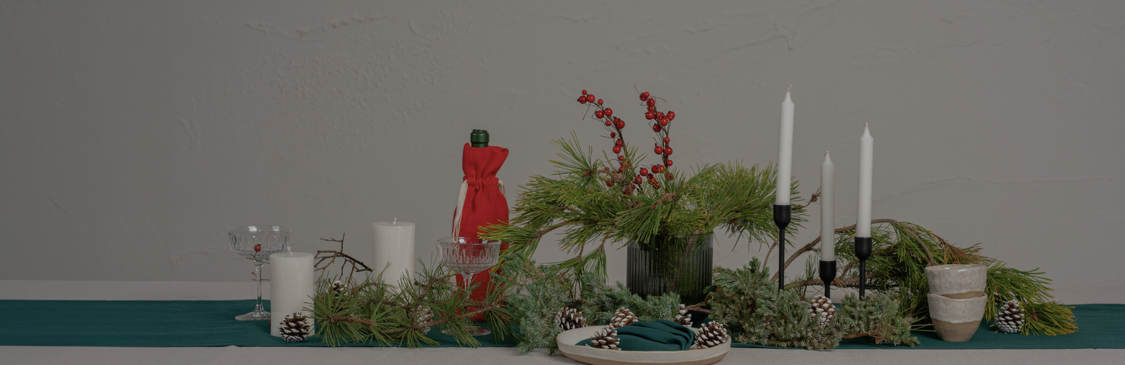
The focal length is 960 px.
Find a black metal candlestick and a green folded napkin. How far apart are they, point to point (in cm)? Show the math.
Black metal candlestick: at (782, 223), depth ≈ 149.2 cm
Green folded napkin: at (652, 337), depth ≈ 139.3 cm
Difference across the image ≈ 26.5 cm
Depth difference = 149.2 − 139.3 = 9.9 cm
Total distance = √(difference across the image² + depth difference²) = √(26.5² + 9.9²) = 28.3 cm
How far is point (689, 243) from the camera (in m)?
1.611
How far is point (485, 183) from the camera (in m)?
1.741
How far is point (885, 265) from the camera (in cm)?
176.1
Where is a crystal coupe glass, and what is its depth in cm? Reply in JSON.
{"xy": [468, 260], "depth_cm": 161.9}
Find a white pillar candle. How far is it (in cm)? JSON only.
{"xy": [785, 151], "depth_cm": 147.7}
